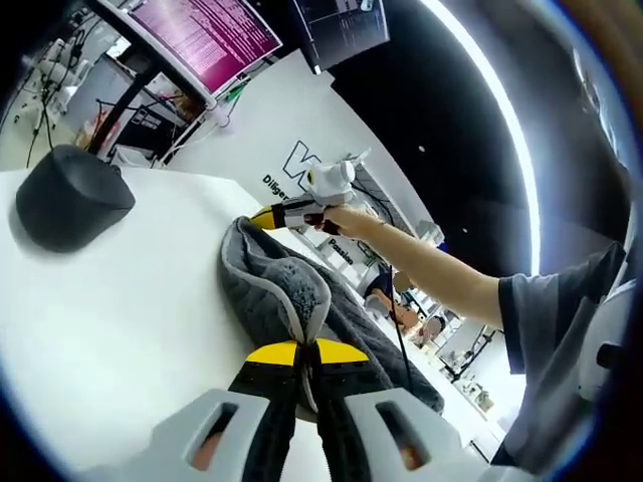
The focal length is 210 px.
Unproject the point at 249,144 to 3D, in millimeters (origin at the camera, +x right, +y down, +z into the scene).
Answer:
(-800, -1223, 2347)

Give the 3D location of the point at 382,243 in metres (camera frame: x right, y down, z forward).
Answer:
(0.114, 0.002, 0.344)

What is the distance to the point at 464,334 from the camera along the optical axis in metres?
4.036

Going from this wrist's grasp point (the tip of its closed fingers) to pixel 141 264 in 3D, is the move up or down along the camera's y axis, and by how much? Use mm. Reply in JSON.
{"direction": "up", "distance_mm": 36}

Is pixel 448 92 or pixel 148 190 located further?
pixel 448 92

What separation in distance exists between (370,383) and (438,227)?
3338 millimetres

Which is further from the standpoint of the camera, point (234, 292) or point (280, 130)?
point (280, 130)

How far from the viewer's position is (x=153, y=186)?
0.638 ft

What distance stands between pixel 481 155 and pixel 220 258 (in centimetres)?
266.1

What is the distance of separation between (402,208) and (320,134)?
1722 millimetres

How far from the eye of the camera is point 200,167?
223.3 cm

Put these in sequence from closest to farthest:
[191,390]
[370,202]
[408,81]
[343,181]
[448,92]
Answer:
[191,390] < [343,181] < [448,92] < [408,81] < [370,202]

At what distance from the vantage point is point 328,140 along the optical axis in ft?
8.646

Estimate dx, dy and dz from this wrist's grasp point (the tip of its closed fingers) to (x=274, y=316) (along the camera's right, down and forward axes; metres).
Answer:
(-0.025, 0.001, 0.014)

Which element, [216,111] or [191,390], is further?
[216,111]

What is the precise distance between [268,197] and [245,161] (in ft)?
1.873

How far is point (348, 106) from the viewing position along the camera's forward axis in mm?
2527

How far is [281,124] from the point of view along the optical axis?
2376 mm

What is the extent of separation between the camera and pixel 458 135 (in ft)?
5.692

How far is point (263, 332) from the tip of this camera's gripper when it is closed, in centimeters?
3.7

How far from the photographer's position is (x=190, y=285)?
0.448 feet

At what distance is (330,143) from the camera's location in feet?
8.720

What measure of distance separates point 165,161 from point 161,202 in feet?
8.799

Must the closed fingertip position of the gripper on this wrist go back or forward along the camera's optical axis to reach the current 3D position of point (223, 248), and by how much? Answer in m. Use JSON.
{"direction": "forward", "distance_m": 0.100}

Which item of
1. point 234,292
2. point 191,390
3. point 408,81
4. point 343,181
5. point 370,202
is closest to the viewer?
point 191,390

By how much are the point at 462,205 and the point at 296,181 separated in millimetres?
2459

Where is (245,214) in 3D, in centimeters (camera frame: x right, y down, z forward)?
(-18.1, -7.4, 53.6)
